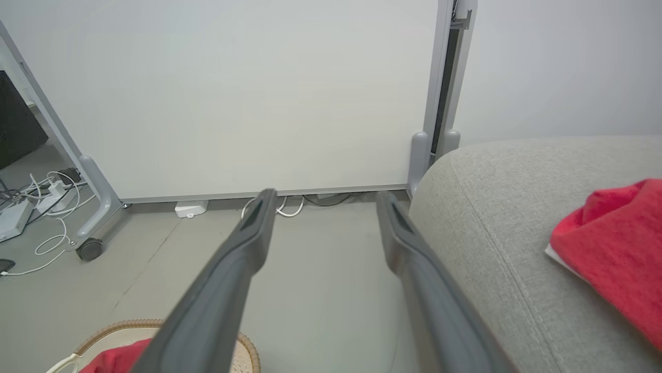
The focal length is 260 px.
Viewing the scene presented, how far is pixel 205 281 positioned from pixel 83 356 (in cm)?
49.6

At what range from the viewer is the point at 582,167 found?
27.0 centimetres

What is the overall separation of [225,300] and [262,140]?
644 millimetres

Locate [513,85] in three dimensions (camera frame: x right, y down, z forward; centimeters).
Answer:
(42.8, -22.7, 56.7)

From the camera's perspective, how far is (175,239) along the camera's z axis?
74.6cm

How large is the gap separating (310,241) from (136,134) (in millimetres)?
555

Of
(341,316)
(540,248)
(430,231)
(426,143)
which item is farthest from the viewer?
(426,143)

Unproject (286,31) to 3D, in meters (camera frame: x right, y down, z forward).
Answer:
(-0.088, -0.318, 0.522)

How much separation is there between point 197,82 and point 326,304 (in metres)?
0.589

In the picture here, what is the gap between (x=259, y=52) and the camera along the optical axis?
547mm

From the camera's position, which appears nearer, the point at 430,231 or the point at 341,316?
the point at 430,231

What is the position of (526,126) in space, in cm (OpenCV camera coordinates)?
(50.3, -14.7, 62.4)

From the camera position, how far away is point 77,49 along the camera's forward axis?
54.6 centimetres

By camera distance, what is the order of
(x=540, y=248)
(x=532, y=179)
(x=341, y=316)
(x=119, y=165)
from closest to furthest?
1. (x=540, y=248)
2. (x=532, y=179)
3. (x=341, y=316)
4. (x=119, y=165)

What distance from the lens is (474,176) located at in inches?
12.21

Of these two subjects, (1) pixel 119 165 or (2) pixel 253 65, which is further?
(1) pixel 119 165

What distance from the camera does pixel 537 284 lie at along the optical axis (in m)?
0.187

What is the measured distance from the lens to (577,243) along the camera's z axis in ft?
0.556

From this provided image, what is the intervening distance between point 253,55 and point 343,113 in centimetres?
24.1

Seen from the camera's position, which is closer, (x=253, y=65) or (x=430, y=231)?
(x=430, y=231)

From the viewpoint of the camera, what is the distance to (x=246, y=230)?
8.2 cm

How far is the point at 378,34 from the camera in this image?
0.521 metres

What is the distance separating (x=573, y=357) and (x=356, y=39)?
0.570m
